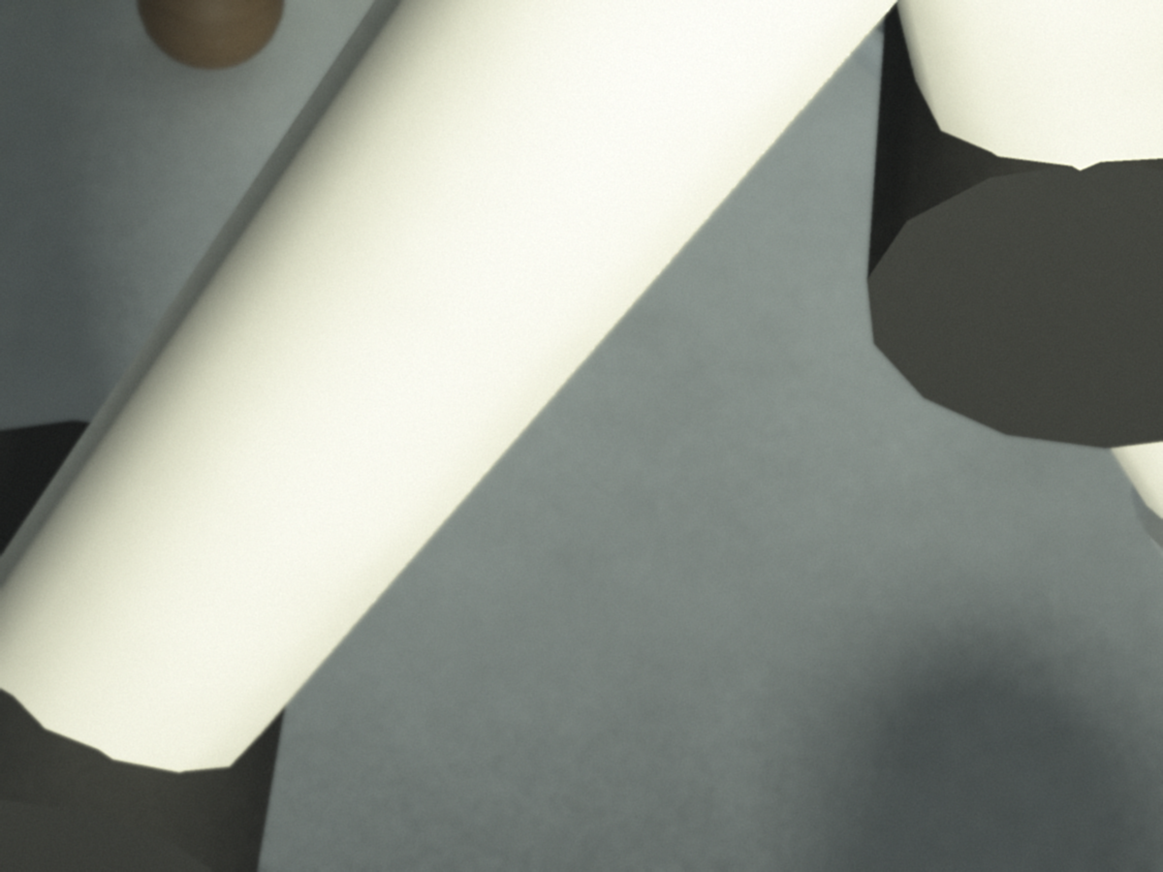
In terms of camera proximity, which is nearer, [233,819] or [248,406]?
[248,406]

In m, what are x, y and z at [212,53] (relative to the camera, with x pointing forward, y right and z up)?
(0.946, -0.098, 0.101)

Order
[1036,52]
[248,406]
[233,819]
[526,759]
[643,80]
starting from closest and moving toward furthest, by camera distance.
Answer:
1. [643,80]
2. [1036,52]
3. [248,406]
4. [233,819]
5. [526,759]

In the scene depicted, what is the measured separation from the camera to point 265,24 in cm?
94.7

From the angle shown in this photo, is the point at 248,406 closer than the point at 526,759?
Yes

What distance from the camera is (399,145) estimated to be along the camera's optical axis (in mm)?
472

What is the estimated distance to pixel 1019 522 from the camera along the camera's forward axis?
0.913 meters

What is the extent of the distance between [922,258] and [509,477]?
0.386m

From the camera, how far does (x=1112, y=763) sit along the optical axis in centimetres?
87.6

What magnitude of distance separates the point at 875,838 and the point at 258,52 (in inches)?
10.74

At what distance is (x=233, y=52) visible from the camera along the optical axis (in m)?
0.947

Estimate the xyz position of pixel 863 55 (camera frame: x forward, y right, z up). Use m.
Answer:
(0.973, 0.077, 0.104)

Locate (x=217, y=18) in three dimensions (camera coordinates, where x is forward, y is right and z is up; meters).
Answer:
(0.939, -0.096, 0.110)

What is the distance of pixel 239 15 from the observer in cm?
94.0

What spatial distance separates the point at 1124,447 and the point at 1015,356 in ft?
0.135

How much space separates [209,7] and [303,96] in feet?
0.138

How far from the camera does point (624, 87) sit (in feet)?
1.457

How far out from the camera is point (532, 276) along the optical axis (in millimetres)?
478

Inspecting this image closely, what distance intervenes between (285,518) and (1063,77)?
5.37 inches

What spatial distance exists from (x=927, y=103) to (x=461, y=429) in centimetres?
8.5

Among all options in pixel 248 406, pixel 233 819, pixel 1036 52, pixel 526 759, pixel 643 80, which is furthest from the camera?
pixel 526 759

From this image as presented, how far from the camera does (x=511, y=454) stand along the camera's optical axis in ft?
2.979
